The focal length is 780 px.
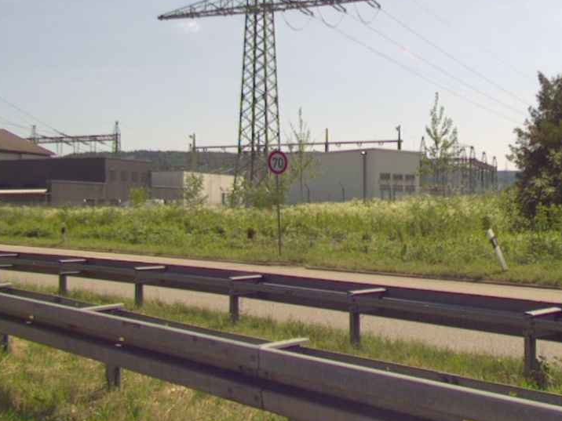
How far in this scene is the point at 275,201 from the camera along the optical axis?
119 ft

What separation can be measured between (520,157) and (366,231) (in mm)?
7587

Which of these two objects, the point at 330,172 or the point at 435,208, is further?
the point at 330,172

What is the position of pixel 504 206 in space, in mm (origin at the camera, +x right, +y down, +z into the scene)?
(8120, -133, 27797)

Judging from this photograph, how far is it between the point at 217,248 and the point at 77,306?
1692 centimetres

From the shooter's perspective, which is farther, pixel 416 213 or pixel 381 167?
pixel 381 167

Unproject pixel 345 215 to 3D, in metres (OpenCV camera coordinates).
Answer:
(2.48, 0.20, 29.13)

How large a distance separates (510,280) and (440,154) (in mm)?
16155

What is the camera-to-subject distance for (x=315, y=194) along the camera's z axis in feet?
136

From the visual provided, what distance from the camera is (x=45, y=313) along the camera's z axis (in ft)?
32.5

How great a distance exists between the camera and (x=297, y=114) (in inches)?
1348

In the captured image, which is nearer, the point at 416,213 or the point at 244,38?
the point at 416,213

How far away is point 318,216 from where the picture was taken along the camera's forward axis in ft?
99.0

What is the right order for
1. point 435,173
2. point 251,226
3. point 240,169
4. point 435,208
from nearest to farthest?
point 435,208 → point 251,226 → point 435,173 → point 240,169

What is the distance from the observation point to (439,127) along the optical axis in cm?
3195

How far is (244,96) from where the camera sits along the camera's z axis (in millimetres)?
61040

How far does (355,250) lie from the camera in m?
24.0

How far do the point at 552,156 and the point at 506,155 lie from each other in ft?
11.0

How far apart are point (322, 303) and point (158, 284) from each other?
3150 mm

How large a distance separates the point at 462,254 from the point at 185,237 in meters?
14.2

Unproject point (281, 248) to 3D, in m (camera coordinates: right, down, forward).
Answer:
(0.06, 1.19, 25.38)

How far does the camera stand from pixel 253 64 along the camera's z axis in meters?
60.9

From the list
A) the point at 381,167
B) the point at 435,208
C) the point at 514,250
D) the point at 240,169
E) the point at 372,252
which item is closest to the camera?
the point at 514,250
